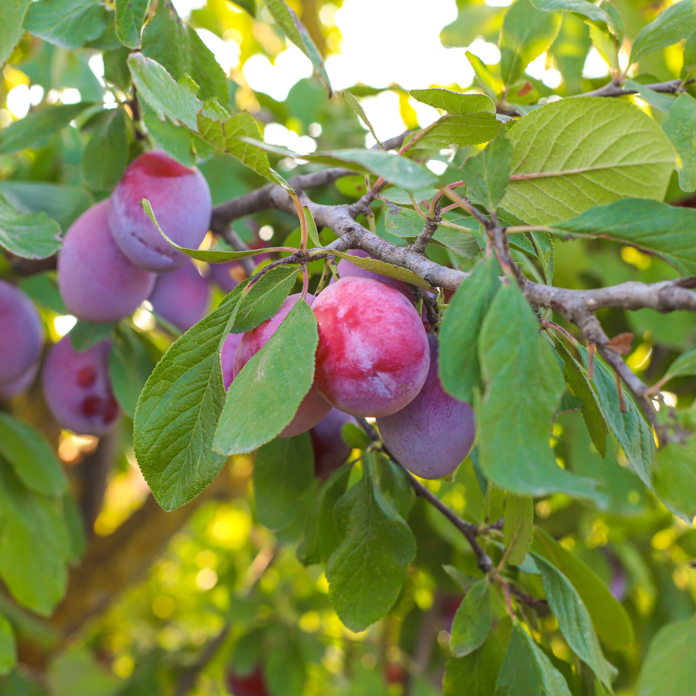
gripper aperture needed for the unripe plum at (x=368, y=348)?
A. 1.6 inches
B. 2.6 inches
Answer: A
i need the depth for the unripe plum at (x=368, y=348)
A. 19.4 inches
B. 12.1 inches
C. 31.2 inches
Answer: B
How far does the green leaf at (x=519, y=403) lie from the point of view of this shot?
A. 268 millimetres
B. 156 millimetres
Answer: A
